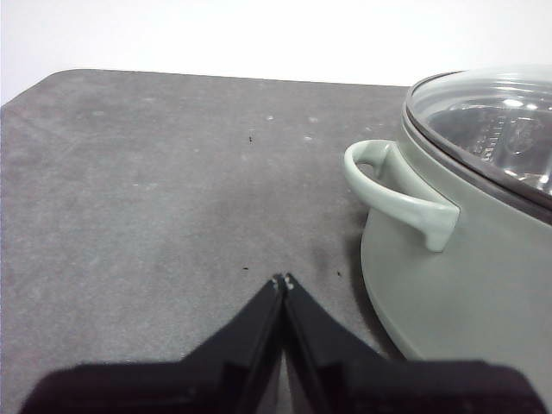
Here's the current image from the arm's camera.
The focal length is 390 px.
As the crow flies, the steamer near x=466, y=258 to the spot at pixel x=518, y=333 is 0.036 m.
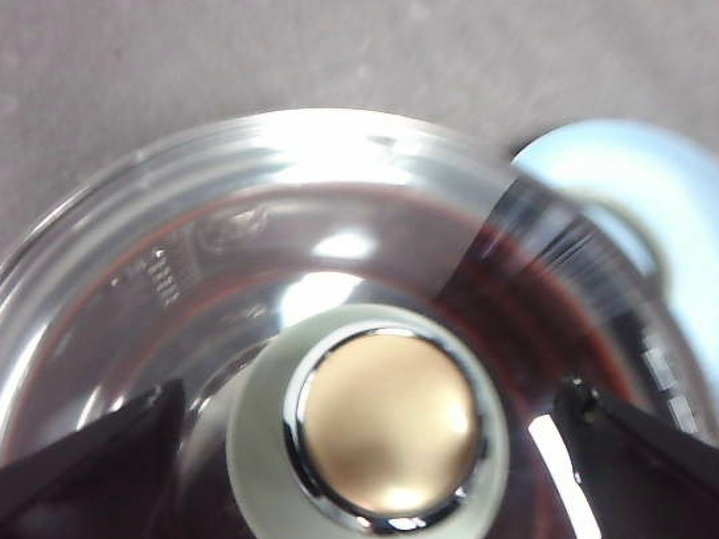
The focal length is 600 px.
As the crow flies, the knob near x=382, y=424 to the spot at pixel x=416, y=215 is 0.124 m.
